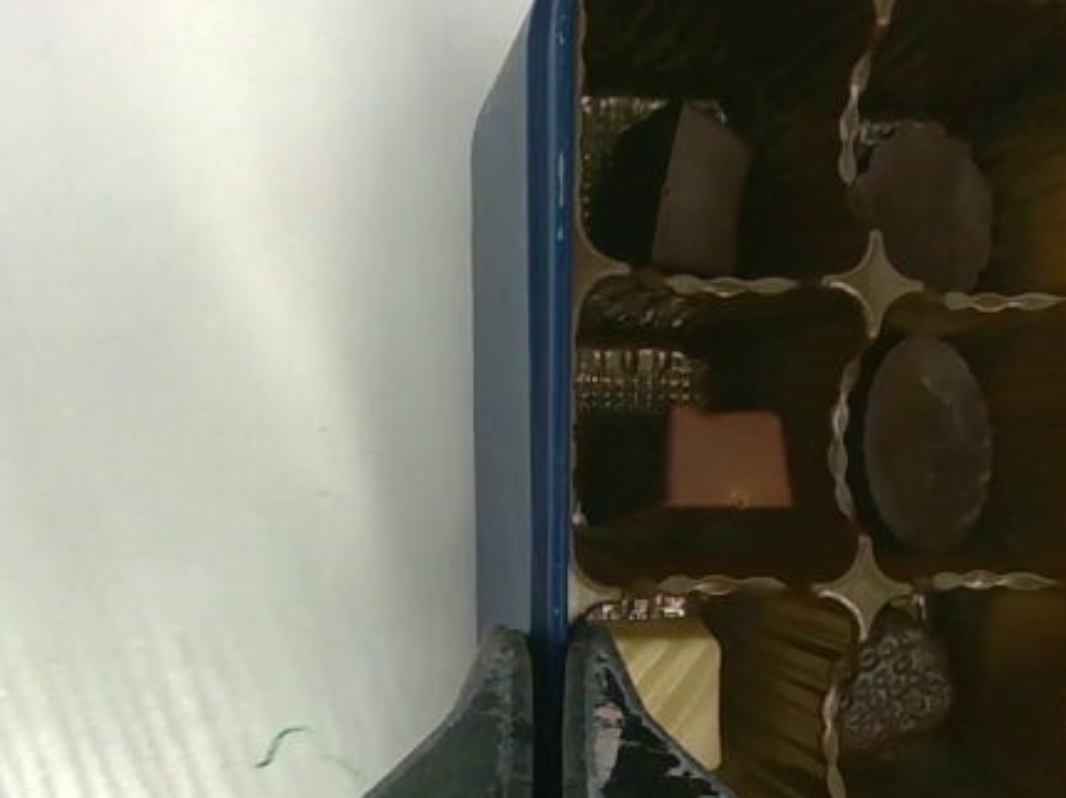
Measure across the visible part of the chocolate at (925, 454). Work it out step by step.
Real size ~ 3.5 cm
Edges: (925, 338), (925, 548)
Size in pixels = 548 - 338 = 210 px
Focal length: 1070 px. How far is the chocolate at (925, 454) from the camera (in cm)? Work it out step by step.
Distance = focal length * real size / size in pixels = 1070 * 3.5 / 210 = 17.8 cm
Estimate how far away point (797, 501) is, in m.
0.165
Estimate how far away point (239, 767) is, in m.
0.191
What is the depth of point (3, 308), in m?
0.186
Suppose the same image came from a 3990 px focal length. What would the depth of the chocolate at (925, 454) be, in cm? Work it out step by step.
Distance = focal length * real size / size in pixels = 3990 * 3.5 / 210 = 66.5 cm
